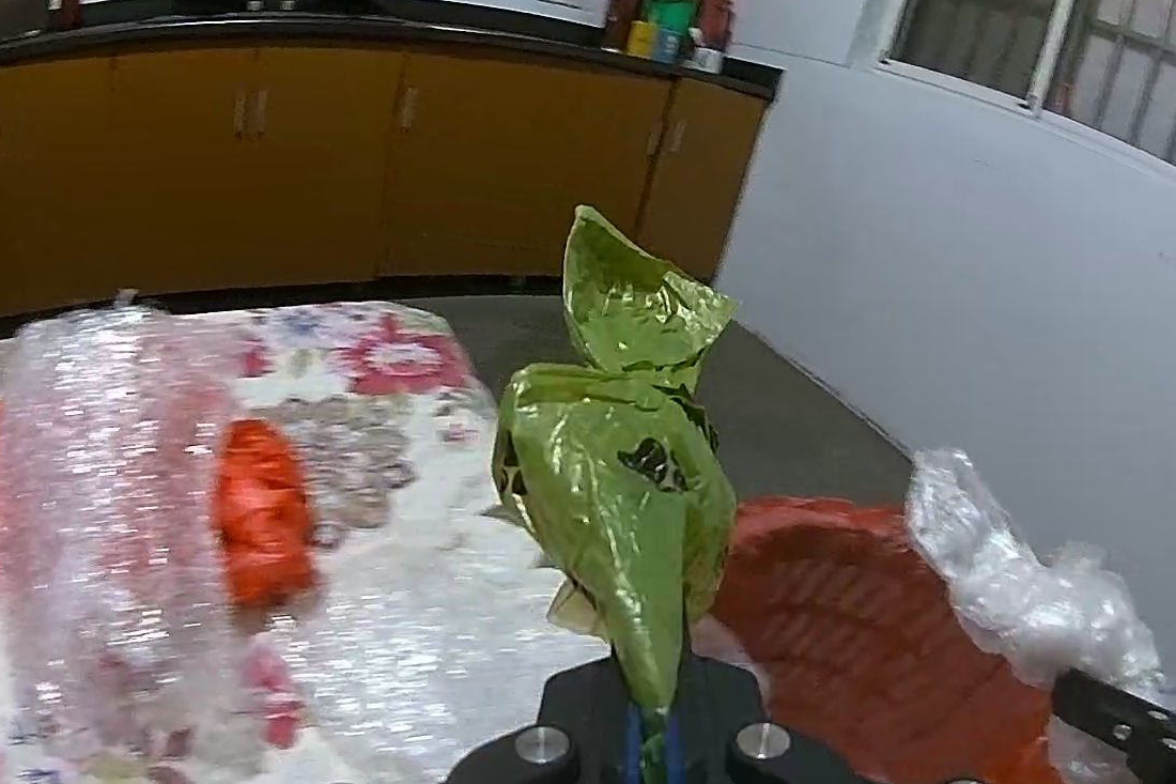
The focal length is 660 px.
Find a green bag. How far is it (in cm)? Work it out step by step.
Position in the image: (607, 467)
Endpoints: (499, 424), (734, 516)
Apparent size = sqrt((734 - 499)^2 + (516 - 424)^2) = 252 px
Real size ≈ 4.4 cm
Distance from the camera = focal length * real size / apparent size = 660 * 4.4 / 252 = 11.5 cm
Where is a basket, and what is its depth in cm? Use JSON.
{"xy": [868, 661], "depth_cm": 48.2}
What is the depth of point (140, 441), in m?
0.204
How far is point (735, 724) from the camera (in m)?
0.084
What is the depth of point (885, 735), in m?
0.477
